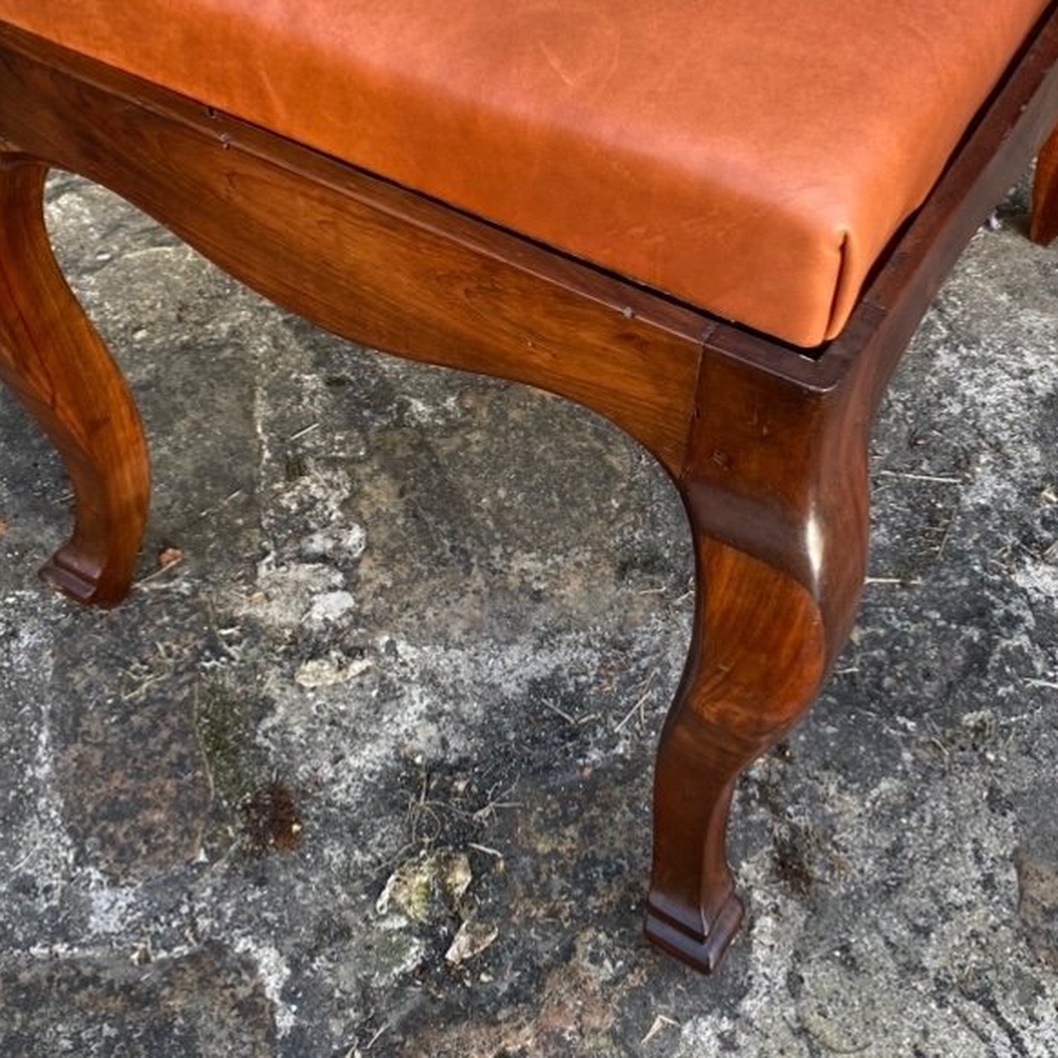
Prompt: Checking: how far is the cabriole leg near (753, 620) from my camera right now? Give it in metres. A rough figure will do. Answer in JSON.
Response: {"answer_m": 1.2}

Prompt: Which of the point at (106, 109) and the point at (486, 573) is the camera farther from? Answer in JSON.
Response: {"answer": "point at (486, 573)"}

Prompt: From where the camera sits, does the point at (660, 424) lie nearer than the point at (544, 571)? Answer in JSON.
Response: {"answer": true}

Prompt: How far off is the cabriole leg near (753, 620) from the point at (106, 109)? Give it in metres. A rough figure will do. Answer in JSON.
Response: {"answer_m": 0.5}

